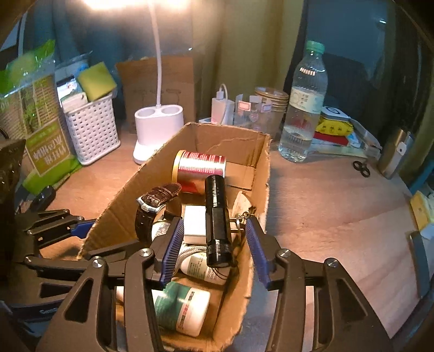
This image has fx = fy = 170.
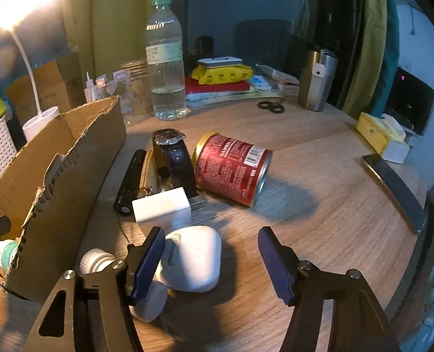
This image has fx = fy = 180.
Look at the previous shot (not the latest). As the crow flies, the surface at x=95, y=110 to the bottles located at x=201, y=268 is 29.5 centimeters.
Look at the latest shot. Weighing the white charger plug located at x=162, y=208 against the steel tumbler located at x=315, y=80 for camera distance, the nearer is the white charger plug.
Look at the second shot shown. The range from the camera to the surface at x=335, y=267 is 11.9 centimeters.
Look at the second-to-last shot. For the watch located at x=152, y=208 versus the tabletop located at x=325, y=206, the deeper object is the tabletop.
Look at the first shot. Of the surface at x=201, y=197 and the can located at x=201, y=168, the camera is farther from the surface at x=201, y=197.
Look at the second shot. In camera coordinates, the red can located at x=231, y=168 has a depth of 14.2 centimeters.
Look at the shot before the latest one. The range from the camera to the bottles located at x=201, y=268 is 12.7 centimeters.
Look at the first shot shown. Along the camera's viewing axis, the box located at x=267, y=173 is 16.3 centimeters out.
